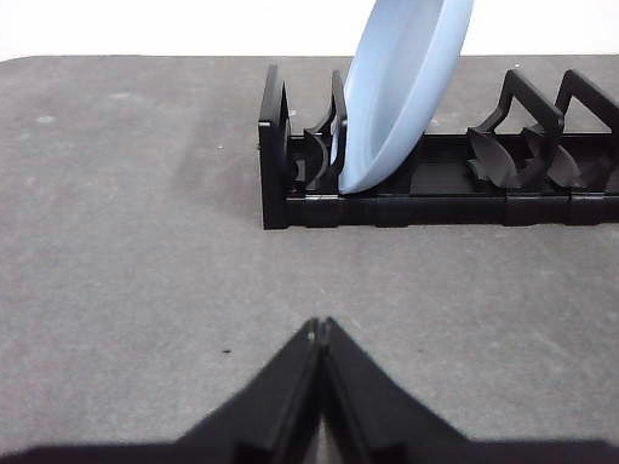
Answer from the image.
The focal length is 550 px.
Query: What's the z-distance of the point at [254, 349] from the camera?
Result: 0.292 m
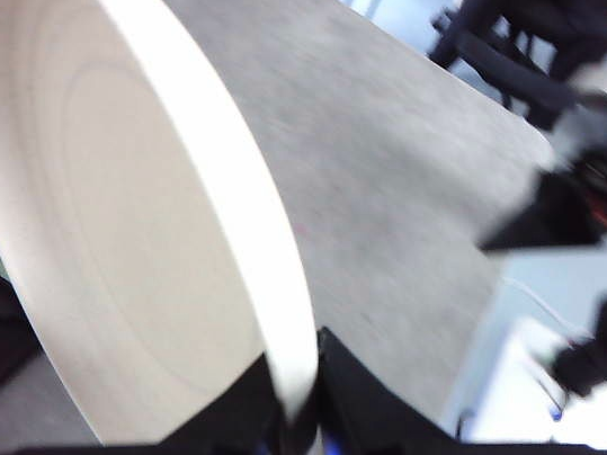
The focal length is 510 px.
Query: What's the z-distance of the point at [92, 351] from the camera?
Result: 0.212 m
